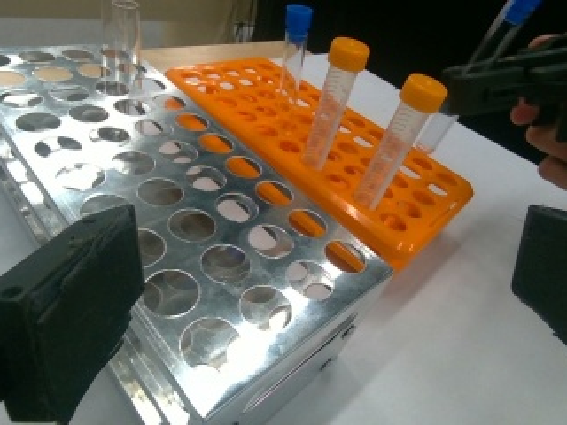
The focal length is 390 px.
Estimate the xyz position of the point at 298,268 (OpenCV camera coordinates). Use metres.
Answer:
(0.006, 0.022, 0.153)

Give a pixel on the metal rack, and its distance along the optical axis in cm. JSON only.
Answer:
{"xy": [178, 204], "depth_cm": 16.2}

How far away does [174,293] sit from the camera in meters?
0.130

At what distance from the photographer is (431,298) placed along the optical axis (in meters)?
0.265

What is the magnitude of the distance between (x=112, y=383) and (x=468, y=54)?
115.4 cm

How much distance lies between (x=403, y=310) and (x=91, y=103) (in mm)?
222

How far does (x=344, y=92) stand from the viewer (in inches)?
8.63

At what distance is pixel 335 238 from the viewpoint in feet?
0.571

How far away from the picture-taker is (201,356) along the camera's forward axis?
116mm

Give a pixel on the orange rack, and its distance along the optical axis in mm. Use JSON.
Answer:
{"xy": [408, 208], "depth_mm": 258}

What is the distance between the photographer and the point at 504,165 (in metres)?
0.464

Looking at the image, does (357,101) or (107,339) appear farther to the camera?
(357,101)

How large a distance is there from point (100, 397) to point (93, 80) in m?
0.170

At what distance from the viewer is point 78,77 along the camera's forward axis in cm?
22.3

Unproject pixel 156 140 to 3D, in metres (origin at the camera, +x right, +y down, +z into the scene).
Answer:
(-0.064, -0.036, 0.195)

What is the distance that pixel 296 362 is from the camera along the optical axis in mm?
144

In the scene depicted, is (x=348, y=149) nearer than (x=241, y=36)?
Yes

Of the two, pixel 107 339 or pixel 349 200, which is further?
pixel 349 200

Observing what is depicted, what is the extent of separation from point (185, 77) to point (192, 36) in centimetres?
157.2
